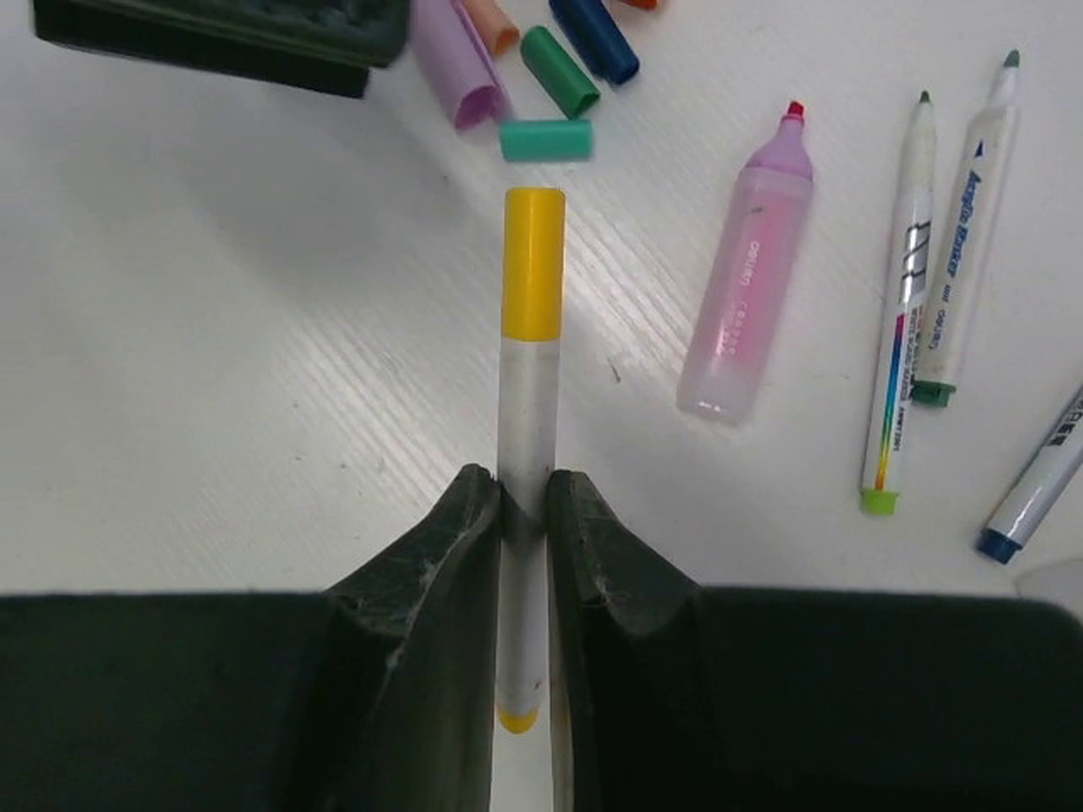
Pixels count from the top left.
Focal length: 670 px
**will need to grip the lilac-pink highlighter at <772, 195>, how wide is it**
0.022 meters.

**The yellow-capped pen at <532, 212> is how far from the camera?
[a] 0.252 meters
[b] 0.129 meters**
b

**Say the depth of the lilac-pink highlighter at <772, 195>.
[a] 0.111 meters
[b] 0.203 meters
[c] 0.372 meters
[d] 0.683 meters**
b

